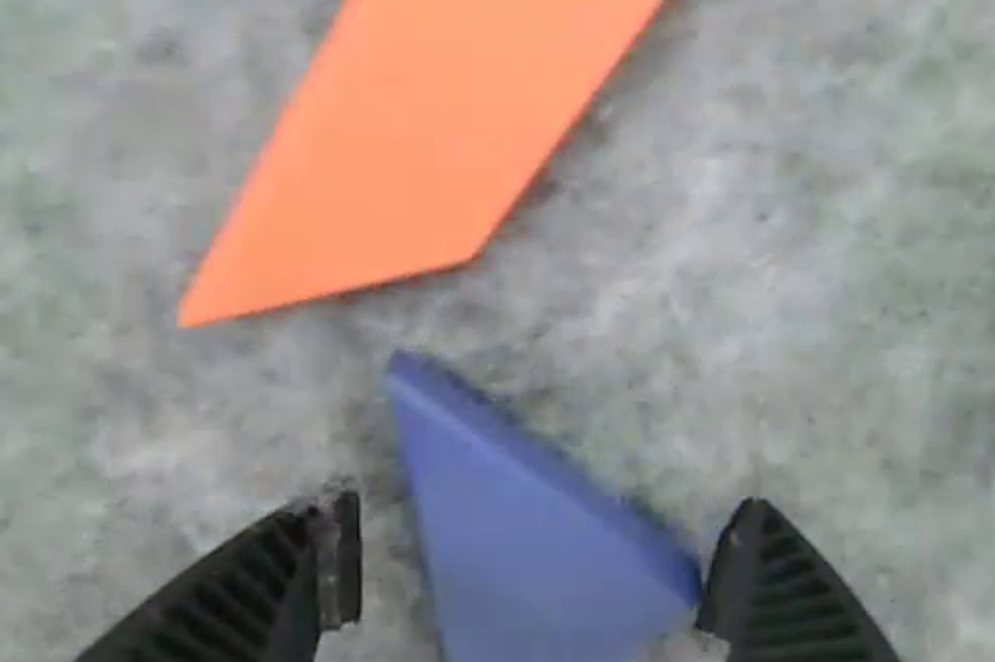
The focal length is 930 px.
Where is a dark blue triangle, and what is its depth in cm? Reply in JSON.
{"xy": [554, 581], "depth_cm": 11.8}
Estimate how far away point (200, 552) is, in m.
0.137
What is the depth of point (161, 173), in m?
0.112
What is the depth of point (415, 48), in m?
0.093
